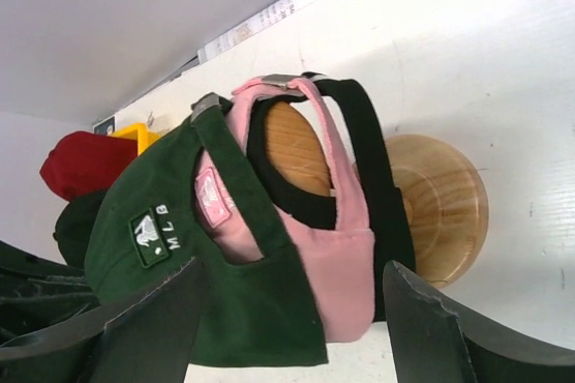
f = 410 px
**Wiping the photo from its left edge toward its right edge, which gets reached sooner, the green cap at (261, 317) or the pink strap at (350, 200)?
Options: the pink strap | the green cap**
the green cap

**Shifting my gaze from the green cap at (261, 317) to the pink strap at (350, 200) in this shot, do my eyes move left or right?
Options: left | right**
right

